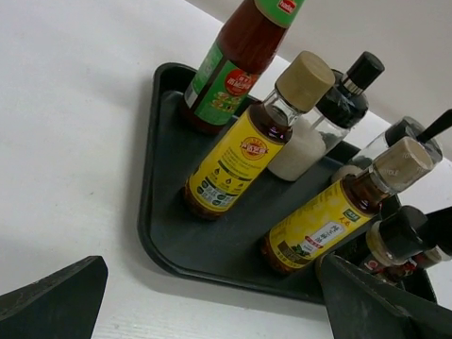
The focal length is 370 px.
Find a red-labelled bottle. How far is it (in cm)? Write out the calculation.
Position in the image: (245, 45)
Opposite edges: (216, 39), (265, 68)
Span in the image = sqrt((265 - 216)^2 + (68 - 39)^2) = 57 px
Physical span: about 4.9 cm
Distance = focal length * physical span / span in the image = 370 * 4.9 / 57 = 31.8 cm
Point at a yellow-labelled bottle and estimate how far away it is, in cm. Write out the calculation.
Position in the image: (243, 152)
Opposite edges: (191, 212), (322, 61)
Span in the image = sqrt((322 - 191)^2 + (212 - 61)^2) = 200 px
Physical span: about 15.0 cm
Distance = focal length * physical span / span in the image = 370 * 15.0 / 200 = 27.8 cm
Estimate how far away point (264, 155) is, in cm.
25.9
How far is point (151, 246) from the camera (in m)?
0.25
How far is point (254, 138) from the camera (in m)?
0.25
